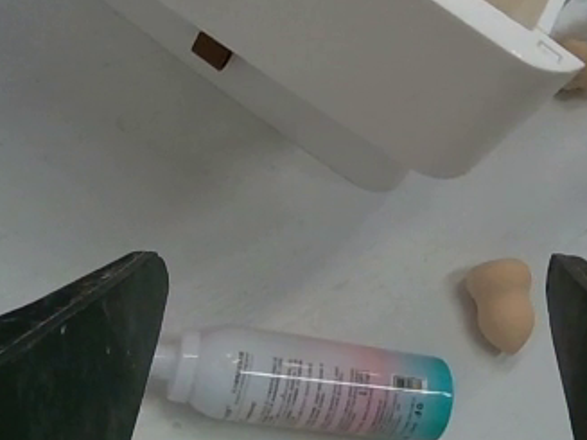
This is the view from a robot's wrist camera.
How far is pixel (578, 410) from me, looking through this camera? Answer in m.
0.122 m.
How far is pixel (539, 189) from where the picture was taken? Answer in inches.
19.4 in.
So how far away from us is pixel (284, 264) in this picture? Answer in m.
0.406 m.
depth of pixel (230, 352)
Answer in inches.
13.0 in.
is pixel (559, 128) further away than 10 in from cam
Yes.
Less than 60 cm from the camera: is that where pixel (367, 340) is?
Yes.
